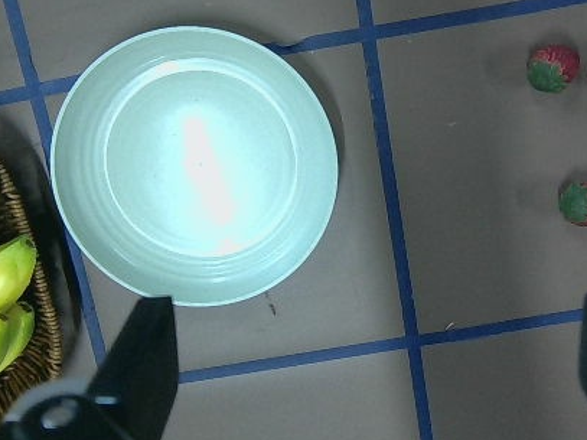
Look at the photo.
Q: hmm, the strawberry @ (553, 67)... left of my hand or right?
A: Right
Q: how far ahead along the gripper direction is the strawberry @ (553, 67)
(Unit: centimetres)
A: 30.0 cm
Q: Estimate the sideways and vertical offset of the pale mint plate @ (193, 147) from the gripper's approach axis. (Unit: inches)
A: Left: 4.5 in / down: 1.1 in
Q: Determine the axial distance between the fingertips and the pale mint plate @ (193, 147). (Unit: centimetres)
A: 31.5 cm
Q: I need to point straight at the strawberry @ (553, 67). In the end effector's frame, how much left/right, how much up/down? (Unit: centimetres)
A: Right: 12.9 cm / up: 3.0 cm
